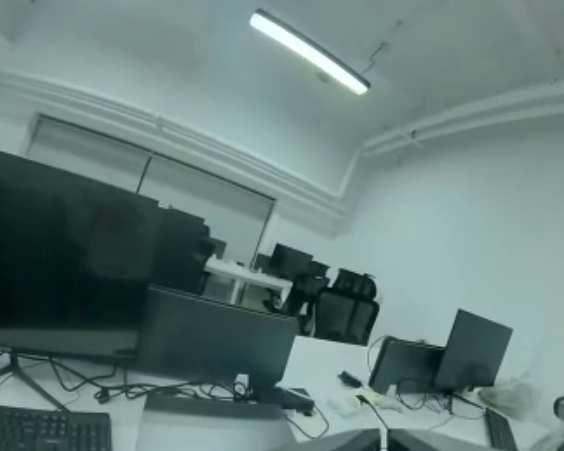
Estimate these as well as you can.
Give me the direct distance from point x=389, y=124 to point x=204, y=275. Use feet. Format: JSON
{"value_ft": 10.1}
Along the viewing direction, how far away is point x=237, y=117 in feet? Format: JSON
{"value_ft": 11.6}
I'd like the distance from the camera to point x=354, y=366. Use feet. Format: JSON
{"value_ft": 3.8}
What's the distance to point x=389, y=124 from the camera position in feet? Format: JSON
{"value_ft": 11.3}
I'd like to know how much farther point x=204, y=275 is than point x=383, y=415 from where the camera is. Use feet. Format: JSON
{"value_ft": 8.3}
